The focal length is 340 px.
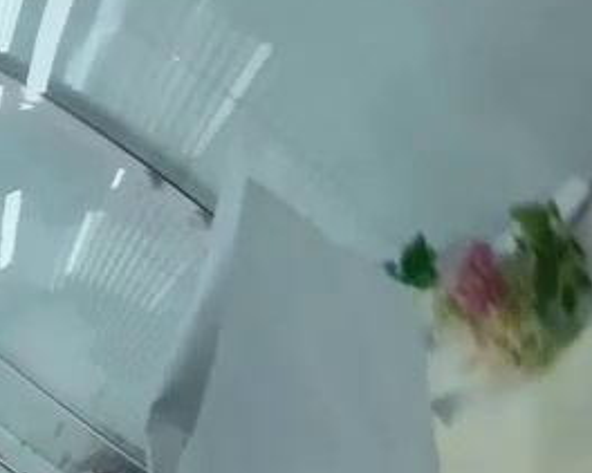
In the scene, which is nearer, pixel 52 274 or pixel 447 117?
pixel 447 117

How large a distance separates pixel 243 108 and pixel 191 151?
0.108 m

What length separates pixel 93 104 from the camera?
511mm

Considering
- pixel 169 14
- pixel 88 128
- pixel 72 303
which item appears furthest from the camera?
pixel 72 303

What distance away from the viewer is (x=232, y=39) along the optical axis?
1.523 ft

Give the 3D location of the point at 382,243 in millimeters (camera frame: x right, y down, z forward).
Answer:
(139, 9, 582)

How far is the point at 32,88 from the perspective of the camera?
49.3 cm

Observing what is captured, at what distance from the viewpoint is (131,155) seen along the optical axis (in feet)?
1.788

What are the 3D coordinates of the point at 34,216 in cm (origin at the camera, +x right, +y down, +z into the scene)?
(-56.5, -7.7, 61.7)

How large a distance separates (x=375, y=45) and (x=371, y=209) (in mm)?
228

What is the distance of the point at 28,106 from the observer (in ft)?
1.658

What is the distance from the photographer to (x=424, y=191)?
1.760ft

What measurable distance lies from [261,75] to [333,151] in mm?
146

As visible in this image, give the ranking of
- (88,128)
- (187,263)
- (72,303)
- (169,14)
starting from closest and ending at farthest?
1. (169,14)
2. (88,128)
3. (187,263)
4. (72,303)

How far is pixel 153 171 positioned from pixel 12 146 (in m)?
0.332

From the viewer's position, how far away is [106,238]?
2.059 feet

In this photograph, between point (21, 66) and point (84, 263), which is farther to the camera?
point (84, 263)

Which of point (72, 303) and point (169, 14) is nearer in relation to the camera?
point (169, 14)

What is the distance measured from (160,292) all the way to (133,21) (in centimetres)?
50.6

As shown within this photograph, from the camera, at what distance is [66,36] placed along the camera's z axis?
457 millimetres

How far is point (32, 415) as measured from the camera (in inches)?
43.67

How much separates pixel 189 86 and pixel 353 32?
9.30 inches

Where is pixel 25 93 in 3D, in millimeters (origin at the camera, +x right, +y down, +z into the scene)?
(-458, -301, 493)
